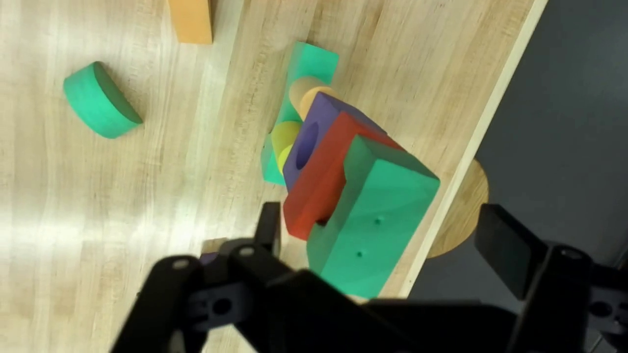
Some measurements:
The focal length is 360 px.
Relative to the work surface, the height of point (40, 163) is 0 in.
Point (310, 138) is 7 in above the work surface.
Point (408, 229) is 12 in above the work surface.
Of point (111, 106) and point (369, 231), point (111, 106) is lower.
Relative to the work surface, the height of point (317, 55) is 3 in.
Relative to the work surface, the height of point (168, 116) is 0 in.
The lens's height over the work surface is 18 in.
